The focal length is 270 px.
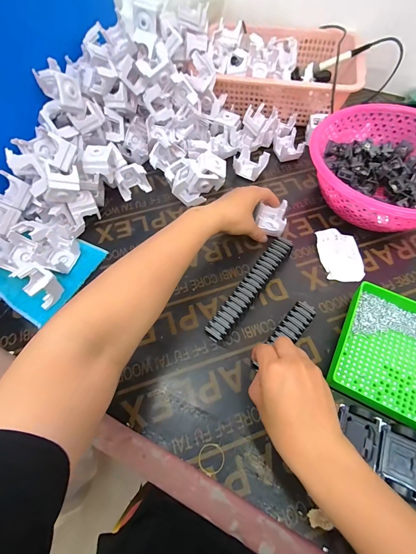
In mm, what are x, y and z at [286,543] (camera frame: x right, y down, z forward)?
(77, 261, 260)

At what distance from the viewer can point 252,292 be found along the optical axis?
37.7 cm

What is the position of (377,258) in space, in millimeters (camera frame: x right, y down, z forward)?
(272, -29, 426)

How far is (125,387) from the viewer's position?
34.6 cm

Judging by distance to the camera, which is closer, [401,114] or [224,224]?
[224,224]

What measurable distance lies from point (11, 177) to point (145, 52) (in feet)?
1.07

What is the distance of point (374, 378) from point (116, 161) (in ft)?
1.72

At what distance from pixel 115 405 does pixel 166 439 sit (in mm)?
75

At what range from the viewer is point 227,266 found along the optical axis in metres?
0.44

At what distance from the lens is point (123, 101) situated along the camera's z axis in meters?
0.49

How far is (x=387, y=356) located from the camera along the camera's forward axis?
0.34m

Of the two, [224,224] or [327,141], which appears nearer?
[224,224]

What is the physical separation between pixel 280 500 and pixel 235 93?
68.0 centimetres

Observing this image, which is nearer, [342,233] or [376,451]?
[376,451]

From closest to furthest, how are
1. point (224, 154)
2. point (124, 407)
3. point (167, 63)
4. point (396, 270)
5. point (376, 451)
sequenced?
point (376, 451) < point (124, 407) < point (396, 270) < point (167, 63) < point (224, 154)

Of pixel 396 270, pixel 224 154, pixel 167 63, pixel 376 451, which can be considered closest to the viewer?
pixel 376 451

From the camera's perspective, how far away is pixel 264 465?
299 millimetres

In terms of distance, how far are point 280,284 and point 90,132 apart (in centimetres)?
42.8

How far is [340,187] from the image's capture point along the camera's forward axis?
15.95 inches

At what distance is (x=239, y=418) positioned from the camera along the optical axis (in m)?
0.32

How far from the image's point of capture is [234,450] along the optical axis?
30.8 centimetres

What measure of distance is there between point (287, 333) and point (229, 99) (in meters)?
0.51

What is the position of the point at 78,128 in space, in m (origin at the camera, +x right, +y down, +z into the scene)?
(-0.223, -0.257, 0.476)
